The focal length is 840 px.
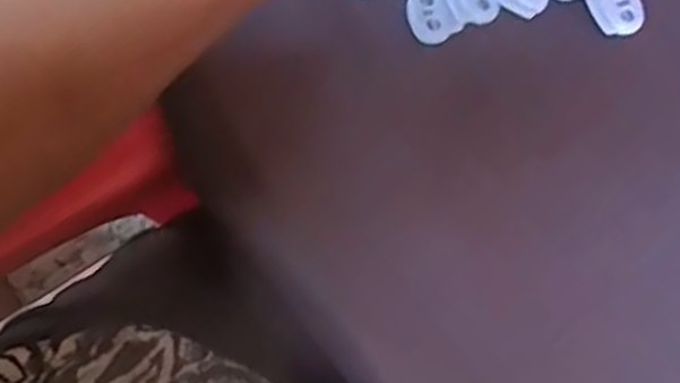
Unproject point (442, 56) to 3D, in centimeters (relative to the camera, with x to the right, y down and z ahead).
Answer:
(3.9, -5.1, 31.7)

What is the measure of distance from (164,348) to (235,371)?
0.028 meters

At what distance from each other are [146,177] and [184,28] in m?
0.112

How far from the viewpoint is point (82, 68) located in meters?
0.244

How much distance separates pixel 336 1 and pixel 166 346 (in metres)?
0.145

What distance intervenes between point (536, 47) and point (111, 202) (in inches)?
7.03

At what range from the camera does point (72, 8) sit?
235 millimetres

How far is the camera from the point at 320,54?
31.9 centimetres

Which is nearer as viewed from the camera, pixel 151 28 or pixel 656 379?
pixel 151 28

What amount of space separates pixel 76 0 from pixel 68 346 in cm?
14.5

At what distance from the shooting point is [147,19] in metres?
0.236

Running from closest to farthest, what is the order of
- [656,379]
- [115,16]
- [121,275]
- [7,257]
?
[115,16]
[656,379]
[7,257]
[121,275]

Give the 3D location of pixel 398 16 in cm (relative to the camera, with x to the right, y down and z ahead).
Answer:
(2.2, -6.6, 31.8)

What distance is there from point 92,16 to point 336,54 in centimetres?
10.8

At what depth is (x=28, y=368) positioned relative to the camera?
315 millimetres

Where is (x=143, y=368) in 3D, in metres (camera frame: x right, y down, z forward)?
(-0.072, 0.065, 0.312)

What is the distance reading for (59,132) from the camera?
0.863 feet

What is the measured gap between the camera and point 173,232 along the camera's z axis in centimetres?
40.0

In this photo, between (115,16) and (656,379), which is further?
(656,379)

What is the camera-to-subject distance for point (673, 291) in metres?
0.299

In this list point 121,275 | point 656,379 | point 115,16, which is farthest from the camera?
point 121,275

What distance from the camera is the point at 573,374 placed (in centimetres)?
30.1

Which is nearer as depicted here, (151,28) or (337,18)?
(151,28)
